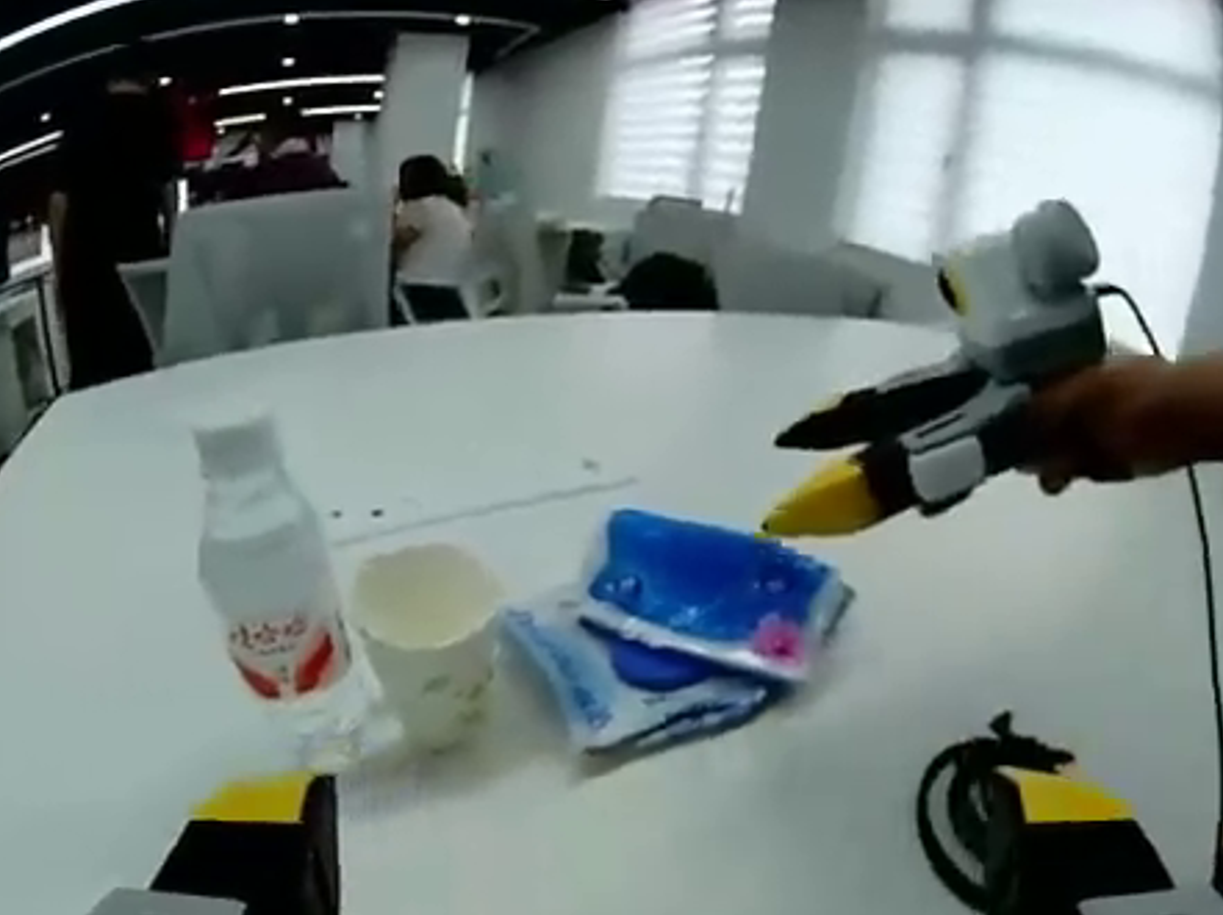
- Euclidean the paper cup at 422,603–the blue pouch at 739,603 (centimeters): 18
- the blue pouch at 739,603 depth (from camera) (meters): 0.34
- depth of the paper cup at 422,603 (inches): 9
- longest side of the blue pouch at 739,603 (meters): 0.15
